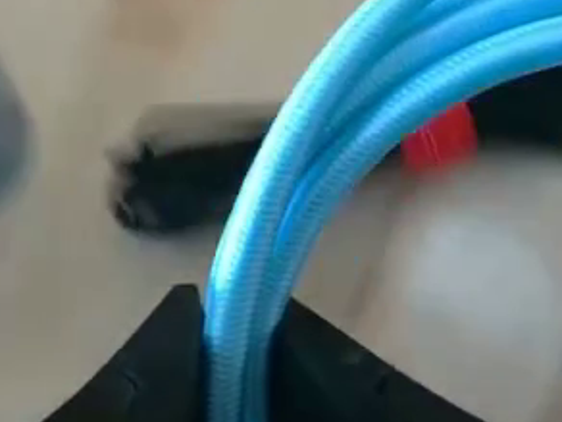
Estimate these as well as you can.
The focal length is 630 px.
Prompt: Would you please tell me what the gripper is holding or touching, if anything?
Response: The gripper appears to be holding a bundle of light blue cord between its dark fingers.

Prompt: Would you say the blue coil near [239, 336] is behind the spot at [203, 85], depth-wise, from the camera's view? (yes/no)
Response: no

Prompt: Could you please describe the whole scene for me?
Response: A bundle of shiny light blue cord curves through the foreground, with dark gripper fingers at the bottom edge. Behind it, out of focus, a long black object with a red part lies on a pale, beige surface. A blurry grey shape can also be seen at the left edge.

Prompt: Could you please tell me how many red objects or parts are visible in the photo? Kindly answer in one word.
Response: One

